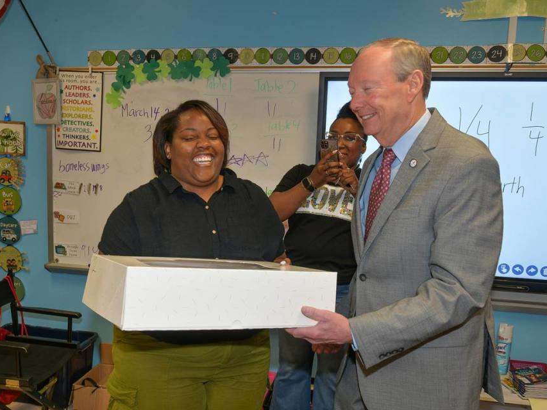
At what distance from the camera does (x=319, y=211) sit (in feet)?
6.85

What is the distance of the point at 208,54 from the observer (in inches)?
106

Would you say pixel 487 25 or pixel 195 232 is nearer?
pixel 195 232

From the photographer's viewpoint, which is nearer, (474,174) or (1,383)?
(474,174)

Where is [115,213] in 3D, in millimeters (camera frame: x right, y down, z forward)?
(-485, 27, 1444)

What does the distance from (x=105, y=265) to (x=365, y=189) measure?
30.7 inches

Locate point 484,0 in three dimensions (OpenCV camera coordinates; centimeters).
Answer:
(107, -103, 238)

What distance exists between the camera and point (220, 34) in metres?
2.69

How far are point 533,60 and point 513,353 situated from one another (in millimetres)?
1522

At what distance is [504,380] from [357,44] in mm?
1875

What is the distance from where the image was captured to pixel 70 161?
293 cm

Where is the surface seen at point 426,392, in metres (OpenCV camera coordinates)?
(0.39, 0.47, 1.19)

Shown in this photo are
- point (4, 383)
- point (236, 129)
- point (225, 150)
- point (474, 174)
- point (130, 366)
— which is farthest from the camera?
point (236, 129)

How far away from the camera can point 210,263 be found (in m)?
1.21

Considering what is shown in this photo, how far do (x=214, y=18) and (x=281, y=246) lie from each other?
1.62m

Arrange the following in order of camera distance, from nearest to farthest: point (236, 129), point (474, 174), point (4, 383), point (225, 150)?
point (474, 174), point (225, 150), point (4, 383), point (236, 129)

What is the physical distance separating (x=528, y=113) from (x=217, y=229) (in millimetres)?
1771

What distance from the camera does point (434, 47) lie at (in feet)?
8.02

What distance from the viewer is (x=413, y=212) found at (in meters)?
1.16

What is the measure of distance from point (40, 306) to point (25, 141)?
1070 millimetres

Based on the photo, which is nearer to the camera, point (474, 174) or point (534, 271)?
point (474, 174)

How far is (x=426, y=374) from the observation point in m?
1.19

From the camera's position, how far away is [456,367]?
118 cm
